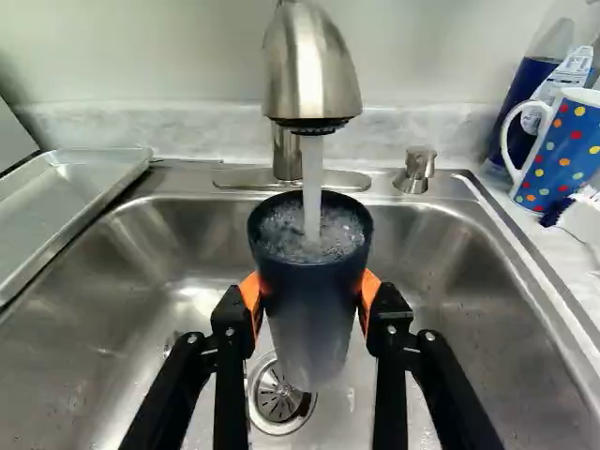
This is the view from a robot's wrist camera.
**What's the camera depth reading for the faucet?**
10.1 centimetres

**Give a pixel on a sink, and its distance along the optical axis in cm.**
<474, 272>, 29.6 centimetres

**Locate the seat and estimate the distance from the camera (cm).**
not visible

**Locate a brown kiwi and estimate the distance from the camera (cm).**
not found

**Depth estimate for the surface at <402, 239>, please.**
36.1 centimetres

**Locate the stream and estimate the distance from the camera (cm).**
<311, 184>, 13.1 centimetres

